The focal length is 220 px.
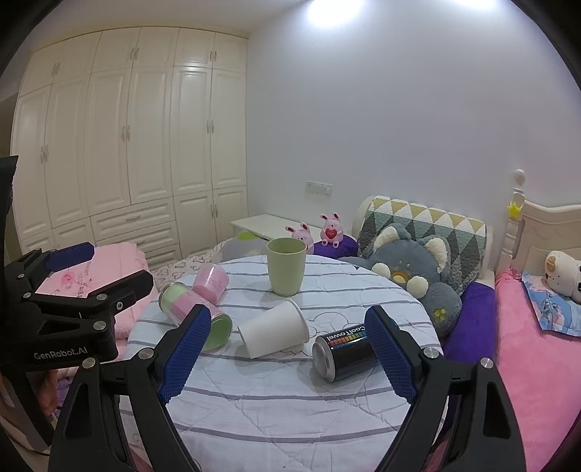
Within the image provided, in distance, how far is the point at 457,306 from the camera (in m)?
0.614

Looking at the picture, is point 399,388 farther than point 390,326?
No

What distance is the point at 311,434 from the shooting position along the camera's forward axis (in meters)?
0.180

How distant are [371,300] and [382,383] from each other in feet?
0.659

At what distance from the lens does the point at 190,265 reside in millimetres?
1517

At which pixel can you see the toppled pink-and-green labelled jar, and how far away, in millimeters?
[174, 304], 319 millimeters

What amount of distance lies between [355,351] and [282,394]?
10.5cm

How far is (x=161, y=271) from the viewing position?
1434mm

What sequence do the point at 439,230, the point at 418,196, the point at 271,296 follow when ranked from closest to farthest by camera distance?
the point at 271,296
the point at 439,230
the point at 418,196

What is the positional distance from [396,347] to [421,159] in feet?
4.092

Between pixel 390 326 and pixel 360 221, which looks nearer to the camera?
pixel 390 326

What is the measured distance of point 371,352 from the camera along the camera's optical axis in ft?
0.805

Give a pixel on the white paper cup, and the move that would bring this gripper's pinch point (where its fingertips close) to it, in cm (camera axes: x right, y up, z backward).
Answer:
(272, 329), offset (-2.0, -7.1, -15.7)

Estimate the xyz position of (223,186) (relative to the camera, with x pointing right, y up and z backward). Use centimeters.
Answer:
(-62.9, 62.8, -211.6)

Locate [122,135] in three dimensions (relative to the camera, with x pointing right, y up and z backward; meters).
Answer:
(-1.351, 0.936, -1.301)

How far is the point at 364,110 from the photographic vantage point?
1132mm

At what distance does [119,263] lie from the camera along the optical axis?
95.7 centimetres

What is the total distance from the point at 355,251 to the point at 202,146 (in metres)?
1.658

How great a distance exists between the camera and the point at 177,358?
2.89 inches
